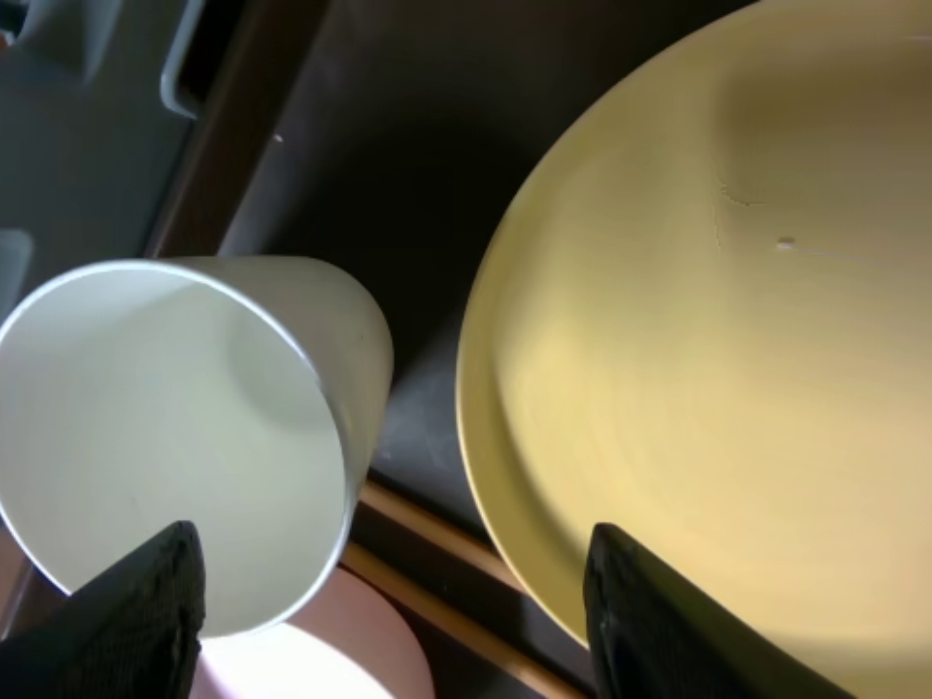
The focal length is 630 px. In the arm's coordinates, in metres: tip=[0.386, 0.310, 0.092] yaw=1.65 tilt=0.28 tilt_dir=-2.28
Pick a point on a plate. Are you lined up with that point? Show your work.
Plate: at (734, 375)
Where the gripper would land: (453, 390)
Offset right in the image ≈ 0.076 m
Offset up in the image ≈ 0.010 m
Image right, in the arm's axes = (cos(yaw), sin(yaw)) = (cos(1.65), sin(1.65)) = (-0.079, 0.997)
Image up, in the arm's axes = (-sin(yaw), cos(yaw)) = (-0.997, -0.079)
Move = offset right × image right + offset up × image up = 0.076 × (-0.079, 0.997) + 0.010 × (-0.997, -0.079) = (-0.016, 0.075) m
Goal = tip + move = (0.386, 0.310) + (-0.016, 0.075) = (0.370, 0.385) m
Length of the move = √((-0.016)² + 0.075²) = 0.077 m
Lined up (within 0.02 m)? 0.077 ≥ 0.02, so no
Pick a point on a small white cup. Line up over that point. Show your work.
Small white cup: at (187, 375)
Where the gripper would land: (453, 390)
Offset right in the image ≈ -0.070 m
Offset up in the image ≈ 0.009 m
Image right, in the arm's axes = (cos(yaw), sin(yaw)) = (cos(1.65), sin(1.65)) = (-0.079, 0.997)
Image up, in the arm's axes = (-sin(yaw), cos(yaw)) = (-0.997, -0.079)
Move = offset right × image right + offset up × image up = -0.070 × (-0.079, 0.997) + 0.009 × (-0.997, -0.079) = (-0.003, -0.071) m
Goal = tip + move = (0.386, 0.310) + (-0.003, -0.071) = (0.383, 0.239) m
Length of the move = √((-0.003)² + (-0.071)²) = 0.071 m
Already lined up (within 0.02 m)? 0.071 ≥ 0.02, so no
